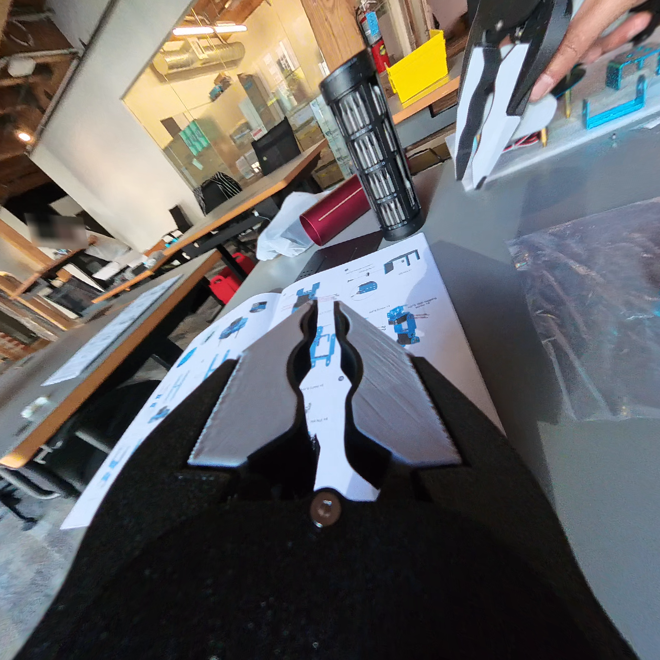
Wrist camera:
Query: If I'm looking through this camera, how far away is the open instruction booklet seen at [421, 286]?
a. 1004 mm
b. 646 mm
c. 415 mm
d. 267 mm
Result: d.
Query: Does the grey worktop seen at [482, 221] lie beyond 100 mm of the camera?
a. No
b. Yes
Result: b.
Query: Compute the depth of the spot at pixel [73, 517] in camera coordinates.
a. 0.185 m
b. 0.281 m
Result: b.
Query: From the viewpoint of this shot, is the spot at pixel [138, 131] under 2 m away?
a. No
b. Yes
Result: a.
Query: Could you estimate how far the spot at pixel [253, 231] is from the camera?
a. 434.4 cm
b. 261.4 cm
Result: a.
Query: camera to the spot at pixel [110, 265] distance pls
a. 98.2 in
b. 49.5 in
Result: a.
